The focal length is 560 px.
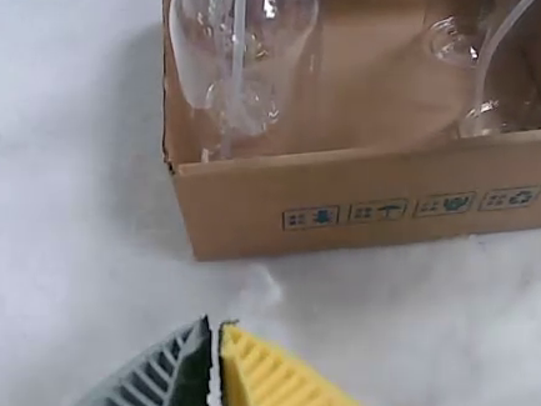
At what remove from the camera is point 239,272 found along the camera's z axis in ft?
0.651

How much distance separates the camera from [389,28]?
0.274 meters

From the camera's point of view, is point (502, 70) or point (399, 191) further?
point (502, 70)

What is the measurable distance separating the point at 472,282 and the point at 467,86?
0.096 metres

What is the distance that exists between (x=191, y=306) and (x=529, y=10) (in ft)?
0.638

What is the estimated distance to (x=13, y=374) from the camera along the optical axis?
0.178 meters

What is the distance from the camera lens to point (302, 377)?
10.9cm

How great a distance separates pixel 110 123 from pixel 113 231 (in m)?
0.055

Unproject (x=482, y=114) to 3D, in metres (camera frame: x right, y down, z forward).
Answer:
(0.089, -0.037, 0.241)

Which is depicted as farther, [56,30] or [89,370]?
[56,30]

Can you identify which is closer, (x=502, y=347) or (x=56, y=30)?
(x=502, y=347)

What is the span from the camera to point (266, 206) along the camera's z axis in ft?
0.568

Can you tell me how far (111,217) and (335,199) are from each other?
0.088 meters

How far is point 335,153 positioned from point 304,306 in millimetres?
58

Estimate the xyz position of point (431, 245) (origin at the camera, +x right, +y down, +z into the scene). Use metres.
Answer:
(0.058, 0.015, 0.206)

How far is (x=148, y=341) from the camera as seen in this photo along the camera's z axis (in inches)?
7.24

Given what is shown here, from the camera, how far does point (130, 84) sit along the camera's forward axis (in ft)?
0.826

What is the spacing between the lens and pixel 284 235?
0.191m

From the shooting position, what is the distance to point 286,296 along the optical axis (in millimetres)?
193

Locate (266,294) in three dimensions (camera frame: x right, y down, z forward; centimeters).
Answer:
(-0.1, 3.2, 19.4)

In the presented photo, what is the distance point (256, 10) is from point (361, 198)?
0.066m
